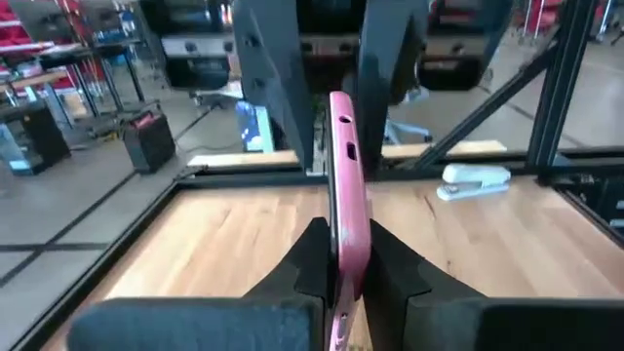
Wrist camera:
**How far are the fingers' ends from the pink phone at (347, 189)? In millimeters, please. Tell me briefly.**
The distance separating the pink phone at (347, 189) from the fingertips is 28 millimeters.

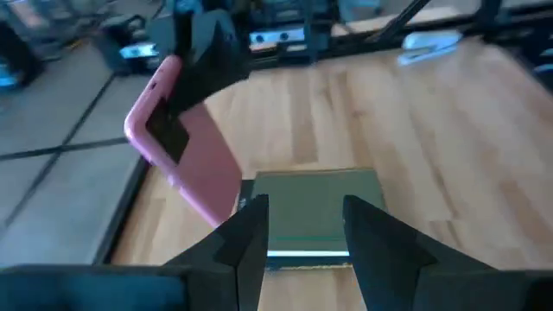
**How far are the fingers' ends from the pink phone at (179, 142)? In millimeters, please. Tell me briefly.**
The distance separating the pink phone at (179, 142) from the fingertips is 120 millimeters.

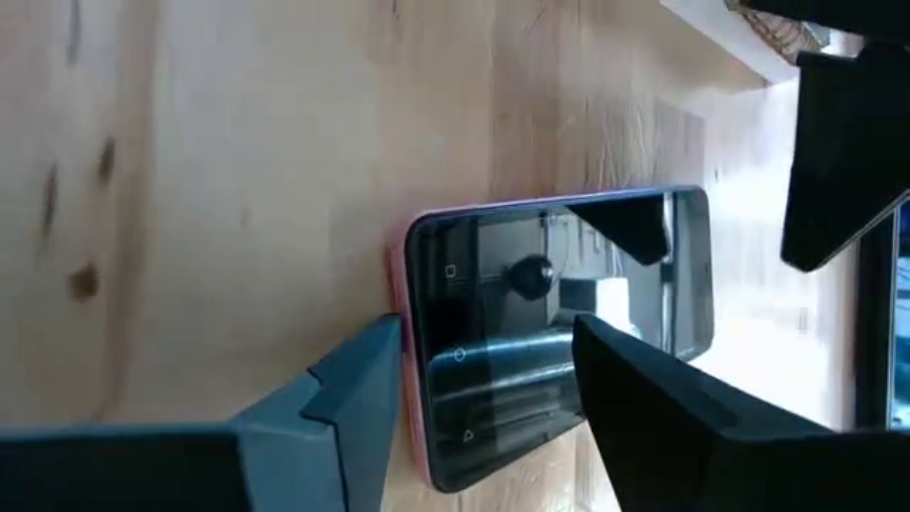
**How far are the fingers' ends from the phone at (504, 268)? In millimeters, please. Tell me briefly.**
The distance separating the phone at (504, 268) from the fingertips is 23 millimeters.

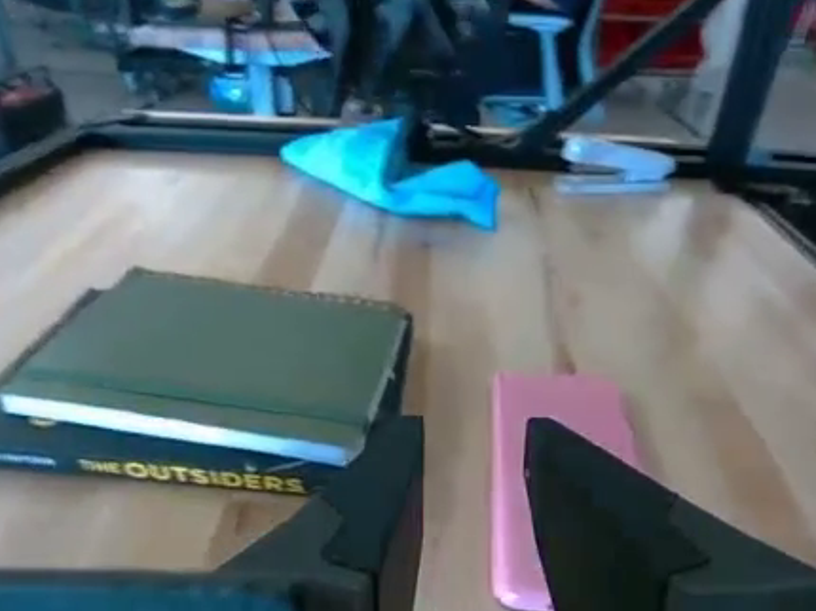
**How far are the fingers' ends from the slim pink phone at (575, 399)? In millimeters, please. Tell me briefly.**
The distance separating the slim pink phone at (575, 399) from the fingertips is 255 millimeters.

